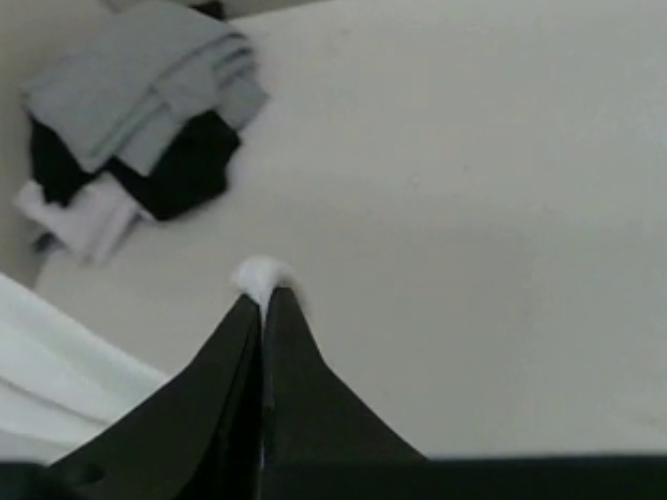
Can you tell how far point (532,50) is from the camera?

Around 64.4 centimetres

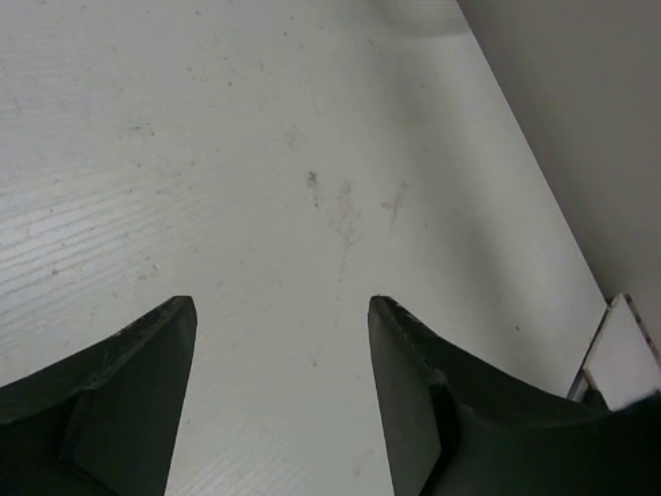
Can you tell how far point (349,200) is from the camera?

Around 35.4 centimetres

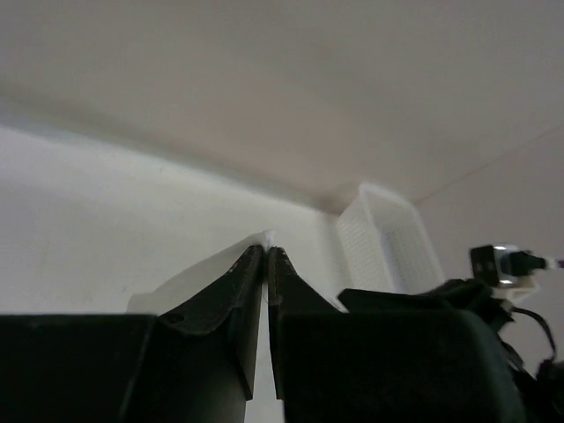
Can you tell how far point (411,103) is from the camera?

Around 55.2 centimetres

